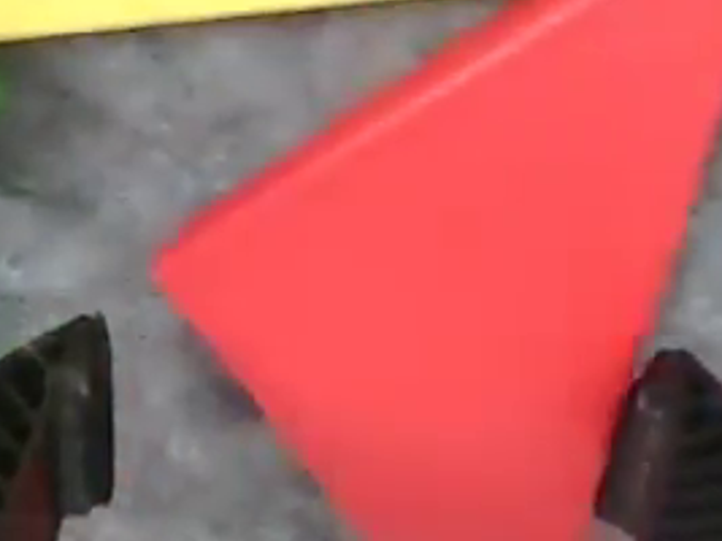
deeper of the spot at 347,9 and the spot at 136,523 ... The spot at 136,523
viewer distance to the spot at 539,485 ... 13.9 cm
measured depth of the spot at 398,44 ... 12.5 cm
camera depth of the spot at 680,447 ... 11.4 cm
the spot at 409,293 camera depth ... 12.9 cm
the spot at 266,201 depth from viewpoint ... 12.4 cm
